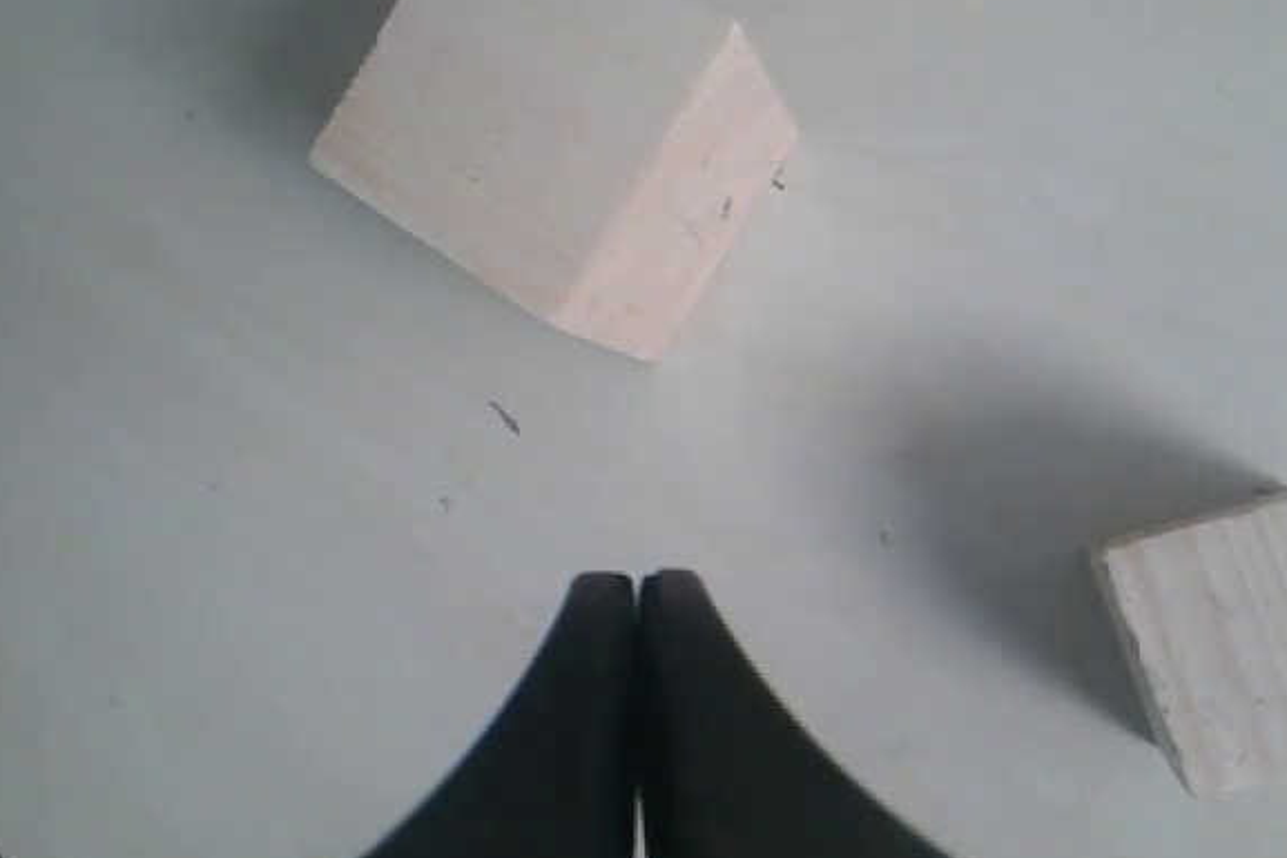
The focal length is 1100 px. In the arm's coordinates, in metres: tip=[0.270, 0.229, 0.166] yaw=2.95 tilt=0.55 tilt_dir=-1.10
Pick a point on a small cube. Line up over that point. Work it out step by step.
Small cube: pixel (569, 125)
Going straight down, the gripper lands at: (862, 524)
Gap right in the picture ≈ -0.057 m
Gap up in the picture ≈ 0.094 m
Picture right, in the arm's axes = (cos(yaw), sin(yaw)) = (cos(2.95), sin(2.95)) = (-0.982, 0.190)
Picture up, in the arm's axes = (-sin(yaw), cos(yaw)) = (-0.190, -0.982)
Move = gap right × picture right + gap up × picture up = -0.057 × (-0.982, 0.190) + 0.094 × (-0.190, -0.982) = (0.038, -0.103) m
Goal = tip + move = (0.270, 0.229) + (0.038, -0.103) = (0.308, 0.126) m
Length of the move = √(0.038² + (-0.103)²) = 0.110 m
Lined up to begin with (within 0.02 m)? 0.110 ≥ 0.02, so no
